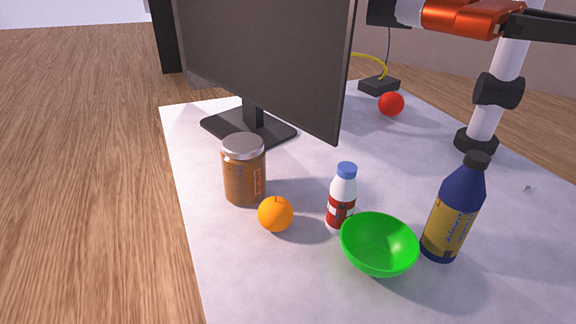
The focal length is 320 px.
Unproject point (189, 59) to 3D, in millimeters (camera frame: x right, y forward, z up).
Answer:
(-278, 901, 289)

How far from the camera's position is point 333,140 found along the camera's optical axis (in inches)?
23.82

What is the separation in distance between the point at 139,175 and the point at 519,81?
158.7 cm

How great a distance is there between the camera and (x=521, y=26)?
39.5 centimetres

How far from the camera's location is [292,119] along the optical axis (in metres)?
0.671

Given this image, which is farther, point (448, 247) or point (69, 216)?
point (69, 216)

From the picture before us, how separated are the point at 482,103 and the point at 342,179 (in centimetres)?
43.2

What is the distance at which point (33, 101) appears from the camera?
2.293m

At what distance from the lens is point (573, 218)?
58.7 cm

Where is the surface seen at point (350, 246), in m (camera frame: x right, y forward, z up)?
(0.098, 0.503, -0.133)

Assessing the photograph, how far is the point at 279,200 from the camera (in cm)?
52.1

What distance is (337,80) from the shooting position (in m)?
0.544

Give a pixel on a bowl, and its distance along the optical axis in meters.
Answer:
(378, 243), 0.517 meters

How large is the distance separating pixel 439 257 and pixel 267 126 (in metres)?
0.493

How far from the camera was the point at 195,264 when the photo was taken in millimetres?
481

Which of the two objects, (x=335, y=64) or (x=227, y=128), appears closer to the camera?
(x=335, y=64)

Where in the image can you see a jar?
(243, 168)

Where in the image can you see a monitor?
(272, 63)

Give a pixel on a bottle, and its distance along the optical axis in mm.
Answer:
[341,197], 487 mm

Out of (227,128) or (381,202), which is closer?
(381,202)

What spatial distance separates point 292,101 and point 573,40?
1.393ft
